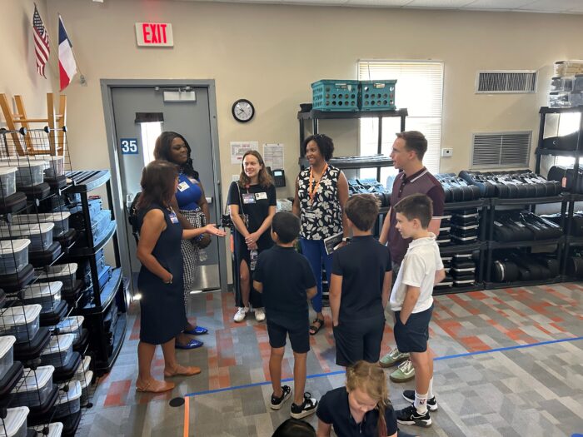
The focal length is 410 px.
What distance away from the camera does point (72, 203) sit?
2629 mm

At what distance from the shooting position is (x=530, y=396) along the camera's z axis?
2492 mm

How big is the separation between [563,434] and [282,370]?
1.64 m

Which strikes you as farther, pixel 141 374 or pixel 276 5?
pixel 276 5

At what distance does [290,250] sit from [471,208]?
2.67 m

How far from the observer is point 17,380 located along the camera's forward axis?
60.9 inches

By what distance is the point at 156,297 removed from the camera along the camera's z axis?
2.48 meters

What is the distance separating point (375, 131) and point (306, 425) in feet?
11.9

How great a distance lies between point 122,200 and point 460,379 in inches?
131

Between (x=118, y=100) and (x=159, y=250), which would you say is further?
(x=118, y=100)

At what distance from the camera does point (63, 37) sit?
3.31m

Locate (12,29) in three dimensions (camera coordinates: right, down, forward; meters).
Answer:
(-1.89, -1.28, 2.78)

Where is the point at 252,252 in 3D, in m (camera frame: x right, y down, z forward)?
(-0.32, 0.29, 3.45)

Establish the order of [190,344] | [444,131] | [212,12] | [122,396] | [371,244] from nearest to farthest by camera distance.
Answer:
[371,244] → [122,396] → [190,344] → [212,12] → [444,131]

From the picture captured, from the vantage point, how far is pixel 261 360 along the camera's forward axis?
298 centimetres

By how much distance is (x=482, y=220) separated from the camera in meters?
4.17

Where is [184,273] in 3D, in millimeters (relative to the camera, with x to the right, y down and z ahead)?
(-777, 399, 2988)

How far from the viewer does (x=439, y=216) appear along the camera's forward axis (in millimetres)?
2508

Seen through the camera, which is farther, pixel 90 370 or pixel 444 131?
pixel 444 131

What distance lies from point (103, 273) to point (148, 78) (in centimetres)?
187

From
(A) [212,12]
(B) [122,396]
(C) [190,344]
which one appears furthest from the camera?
(A) [212,12]

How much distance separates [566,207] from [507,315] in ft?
5.46

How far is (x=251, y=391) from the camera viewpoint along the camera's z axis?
2617mm
